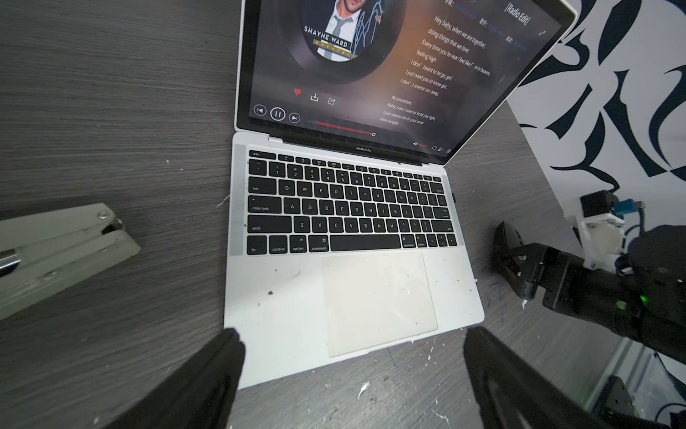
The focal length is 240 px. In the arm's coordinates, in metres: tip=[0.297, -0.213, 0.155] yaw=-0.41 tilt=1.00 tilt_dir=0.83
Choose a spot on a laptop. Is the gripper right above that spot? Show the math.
Laptop: at (282, 316)
Where the gripper would land: (277, 335)
Error right in the image: about 0.002 m
Error up in the image: about 0.015 m
Image right, in the arm's axes = (cos(yaw), sin(yaw)) = (cos(-0.41), sin(-0.41)) = (0.917, -0.399)
Image up, in the arm's axes = (-sin(yaw), cos(yaw)) = (0.399, 0.917)
Move = error right * image right + error up * image up = 0.002 * (0.917, -0.399) + 0.015 * (0.399, 0.917) = (0.008, 0.013) m
Goal = tip + move = (0.297, -0.213) + (0.008, 0.013) = (0.305, -0.200) m
Length of the move = sqrt(0.008^2 + 0.013^2) = 0.015 m
Lined up (within 0.02 m)? 0.015 < 0.02, so yes
